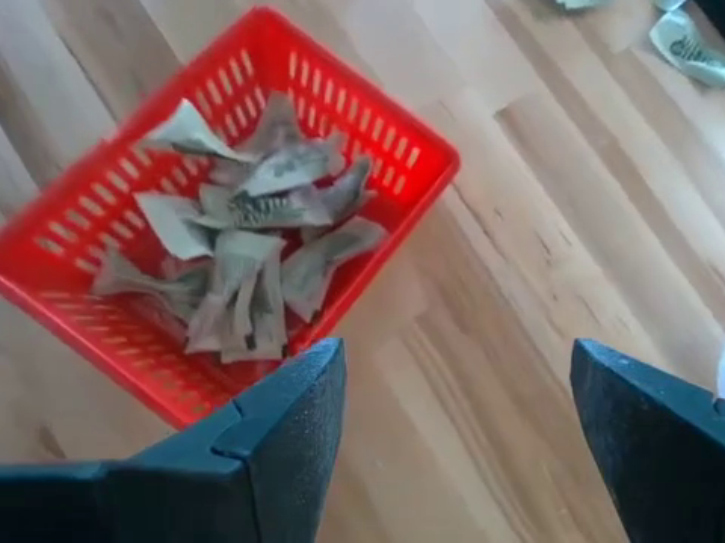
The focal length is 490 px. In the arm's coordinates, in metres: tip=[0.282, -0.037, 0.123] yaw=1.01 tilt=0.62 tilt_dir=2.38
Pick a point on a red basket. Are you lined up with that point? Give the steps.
Red basket: pixel (40, 257)
Going straight down, the gripper lands at: (402, 379)
Gap right in the image ≈ -0.146 m
Gap up in the image ≈ 0.042 m
Image right, in the arm's axes = (cos(yaw), sin(yaw)) = (cos(1.01), sin(1.01)) = (0.532, 0.847)
Image up, in the arm's axes = (-sin(yaw), cos(yaw)) = (-0.847, 0.532)
Move = gap right * image right + gap up * image up = -0.146 * (0.532, 0.847) + 0.042 * (-0.847, 0.532) = (-0.113, -0.101) m
New position = tip + move = (0.282, -0.037) + (-0.113, -0.101) = (0.169, -0.138) m
Length of the move = sqrt((-0.113)^2 + (-0.101)^2) = 0.152 m
Lined up (within 0.02 m)? 0.152 >= 0.02, so no
